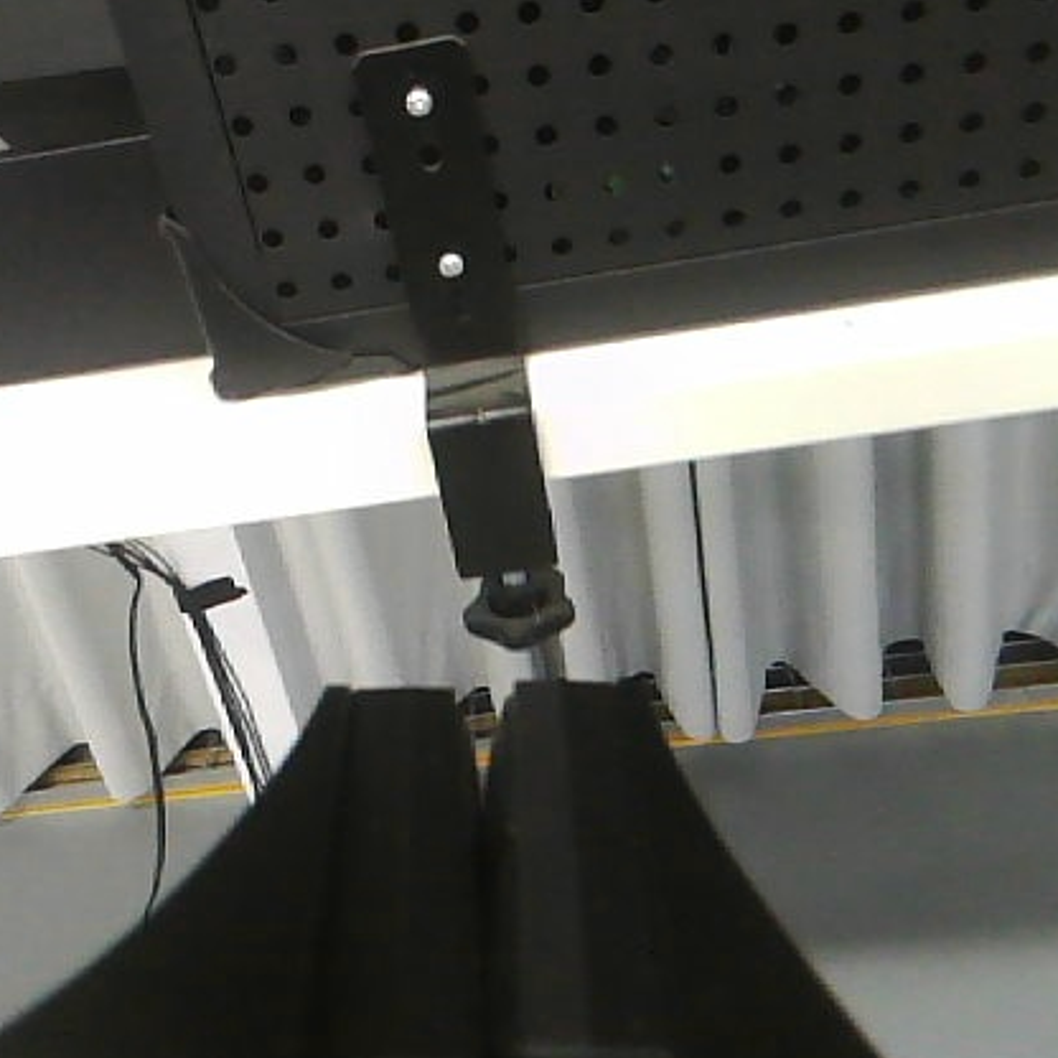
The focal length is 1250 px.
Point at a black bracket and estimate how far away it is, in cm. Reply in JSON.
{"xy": [418, 87], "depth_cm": 33.2}
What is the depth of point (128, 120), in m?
0.392
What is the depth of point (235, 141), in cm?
34.2
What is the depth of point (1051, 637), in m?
1.366
